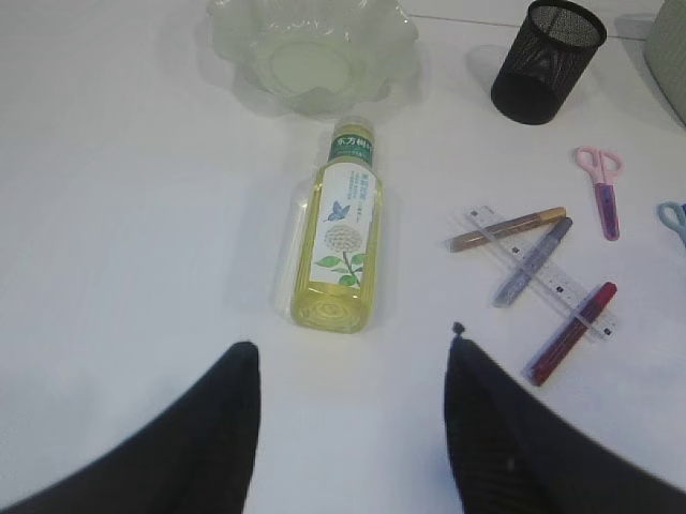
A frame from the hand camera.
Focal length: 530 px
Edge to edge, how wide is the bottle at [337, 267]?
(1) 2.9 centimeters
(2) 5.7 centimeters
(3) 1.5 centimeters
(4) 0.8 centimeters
2

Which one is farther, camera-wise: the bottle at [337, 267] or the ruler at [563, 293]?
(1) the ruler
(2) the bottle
1

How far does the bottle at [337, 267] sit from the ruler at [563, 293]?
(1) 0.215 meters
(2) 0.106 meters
1

